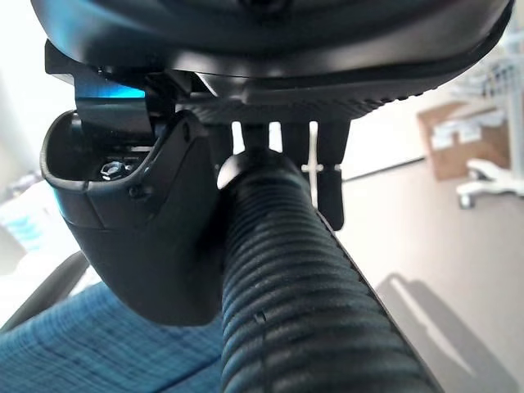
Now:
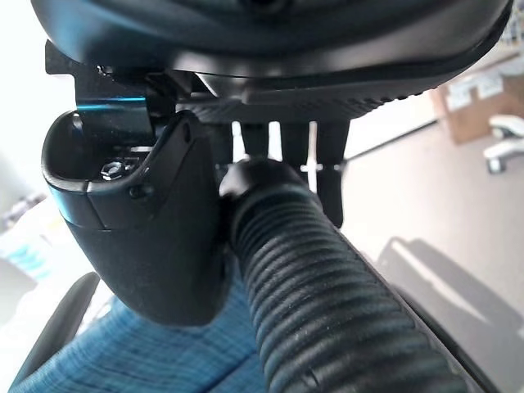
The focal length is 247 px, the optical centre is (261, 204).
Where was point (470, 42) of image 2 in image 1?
on the gripper
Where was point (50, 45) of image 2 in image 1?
on the gripper
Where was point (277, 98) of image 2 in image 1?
on the gripper
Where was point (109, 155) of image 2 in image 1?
on the gripper
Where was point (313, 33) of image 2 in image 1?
on the gripper
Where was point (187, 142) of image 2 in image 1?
on the gripper
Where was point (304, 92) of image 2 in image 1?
on the gripper
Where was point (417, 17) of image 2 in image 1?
on the gripper
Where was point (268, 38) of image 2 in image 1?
on the gripper
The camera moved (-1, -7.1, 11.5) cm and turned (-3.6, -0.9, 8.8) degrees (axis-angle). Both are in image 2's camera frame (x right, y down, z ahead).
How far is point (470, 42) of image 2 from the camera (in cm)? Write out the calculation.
Same point in image 1: it moves with the camera, so can't triangulate
Depth by eye ~ 5.3 cm
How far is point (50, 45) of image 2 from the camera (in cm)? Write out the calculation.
Same point in image 1: it moves with the camera, so can't triangulate
Depth by eye ~ 5.5 cm
